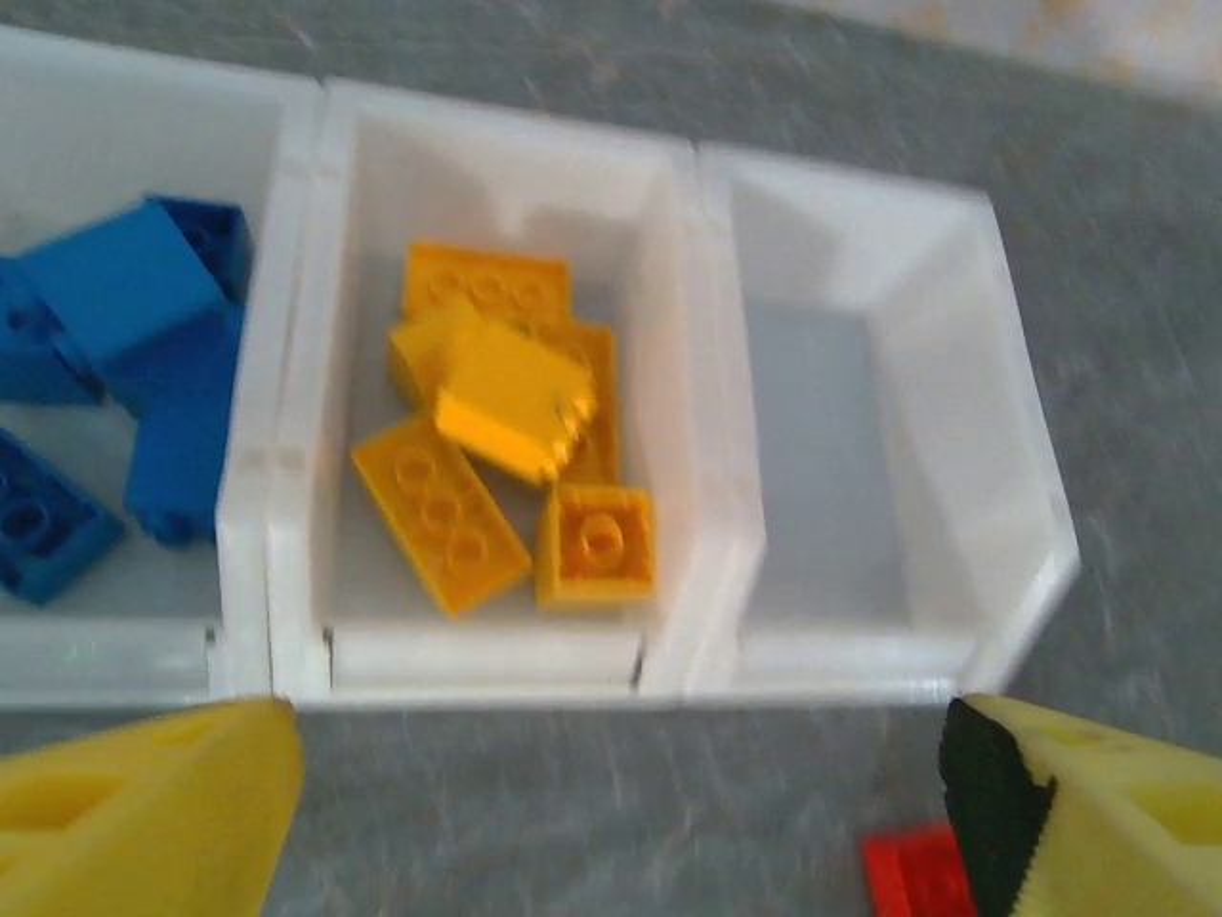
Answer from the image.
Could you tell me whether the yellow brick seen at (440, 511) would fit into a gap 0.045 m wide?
Yes
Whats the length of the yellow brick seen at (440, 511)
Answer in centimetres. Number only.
6.5
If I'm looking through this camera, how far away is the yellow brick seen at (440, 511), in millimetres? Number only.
249
